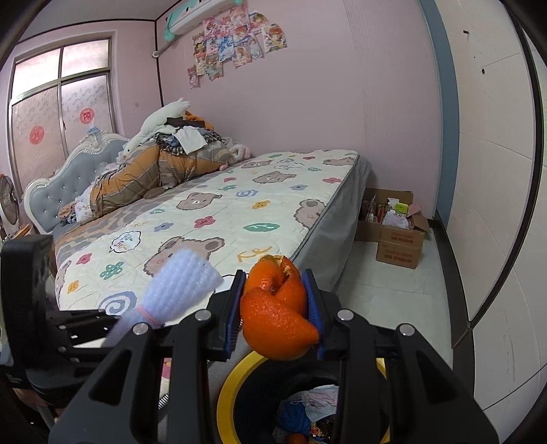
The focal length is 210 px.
Judging by depth only, is point (237, 285) nearer to the viewer than point (438, 171)? Return a boolean.
=> true
What distance separates point (440, 164) from the camera in mm? Tell me briefly.
=> 1168 millimeters.
Point (184, 67) vs point (333, 204): how much deeper into the scene is the first in mm? Tell me briefly.
=> Something like 1013 millimeters.
